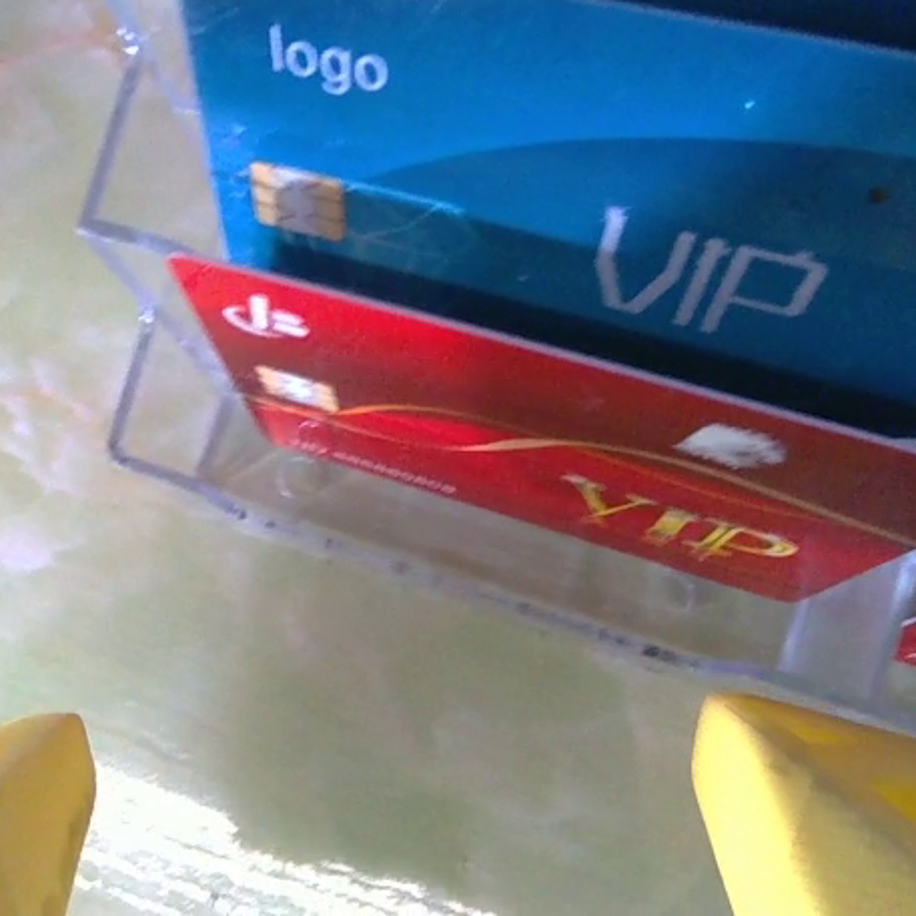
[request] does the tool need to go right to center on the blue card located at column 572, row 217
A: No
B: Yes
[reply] B
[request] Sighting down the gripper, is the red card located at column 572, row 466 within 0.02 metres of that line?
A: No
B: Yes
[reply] A
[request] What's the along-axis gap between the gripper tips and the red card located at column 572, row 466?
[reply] 0.016 metres
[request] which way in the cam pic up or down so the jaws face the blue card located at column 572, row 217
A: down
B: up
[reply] B
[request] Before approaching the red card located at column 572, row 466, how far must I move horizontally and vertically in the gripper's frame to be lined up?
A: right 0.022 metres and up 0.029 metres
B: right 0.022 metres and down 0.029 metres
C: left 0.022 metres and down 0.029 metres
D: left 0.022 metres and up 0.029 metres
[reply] A
